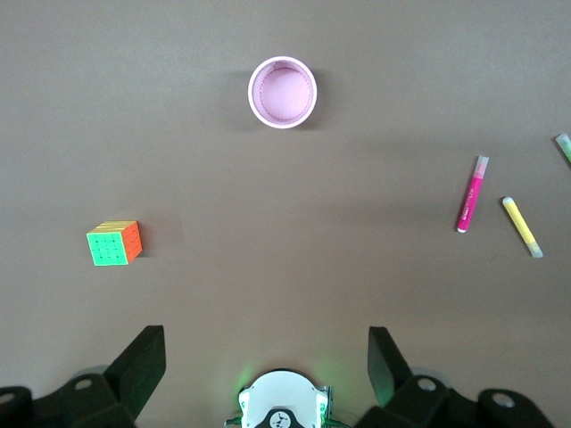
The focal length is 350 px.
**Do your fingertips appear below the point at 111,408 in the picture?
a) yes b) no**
b

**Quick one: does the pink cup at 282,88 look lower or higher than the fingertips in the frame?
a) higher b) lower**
a

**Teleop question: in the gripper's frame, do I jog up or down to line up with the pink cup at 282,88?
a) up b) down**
a

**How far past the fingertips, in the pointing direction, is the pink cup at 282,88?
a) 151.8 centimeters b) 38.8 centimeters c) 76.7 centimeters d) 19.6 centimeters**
b

